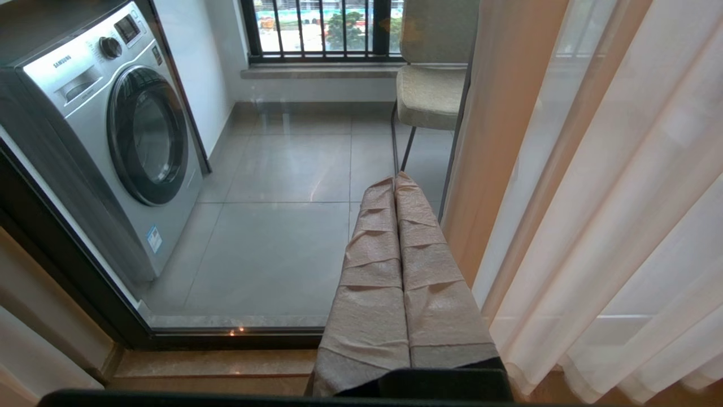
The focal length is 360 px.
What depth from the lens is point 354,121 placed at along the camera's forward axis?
2.045m

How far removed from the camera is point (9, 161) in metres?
0.679

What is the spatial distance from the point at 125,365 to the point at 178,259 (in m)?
0.429

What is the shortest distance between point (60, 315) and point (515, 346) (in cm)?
118.1

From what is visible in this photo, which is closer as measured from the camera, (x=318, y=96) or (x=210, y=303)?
(x=210, y=303)

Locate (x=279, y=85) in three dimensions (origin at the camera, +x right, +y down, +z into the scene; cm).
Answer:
(-48.8, -69.7, 207.6)

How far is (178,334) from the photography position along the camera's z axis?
1.175 m

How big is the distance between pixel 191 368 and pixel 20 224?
0.635 meters

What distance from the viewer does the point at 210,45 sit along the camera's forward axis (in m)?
1.794

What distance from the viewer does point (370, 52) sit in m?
1.995

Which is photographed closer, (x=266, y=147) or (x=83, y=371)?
(x=83, y=371)

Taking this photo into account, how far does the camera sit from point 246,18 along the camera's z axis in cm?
187.4

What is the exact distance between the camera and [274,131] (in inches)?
78.84

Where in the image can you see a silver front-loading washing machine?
(113, 135)

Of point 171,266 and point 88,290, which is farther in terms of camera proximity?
point 171,266

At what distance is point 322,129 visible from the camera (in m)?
2.007

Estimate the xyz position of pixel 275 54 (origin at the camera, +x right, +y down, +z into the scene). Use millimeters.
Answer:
(-493, -850, 2011)

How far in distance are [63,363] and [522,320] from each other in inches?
45.87
